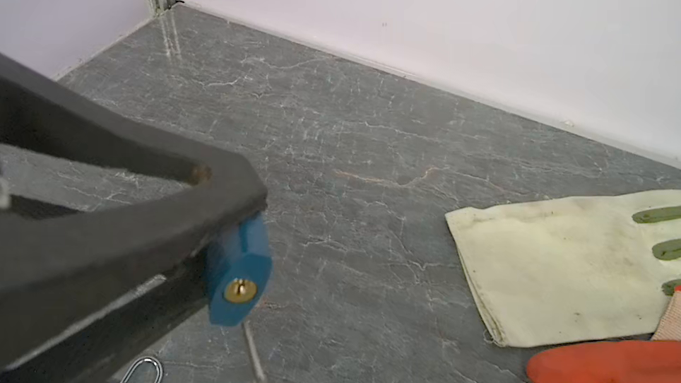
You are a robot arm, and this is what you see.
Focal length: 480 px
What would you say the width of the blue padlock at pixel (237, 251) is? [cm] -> 1.6 cm
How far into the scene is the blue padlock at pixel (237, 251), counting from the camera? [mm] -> 111 mm
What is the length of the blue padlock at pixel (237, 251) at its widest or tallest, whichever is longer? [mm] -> 24 mm
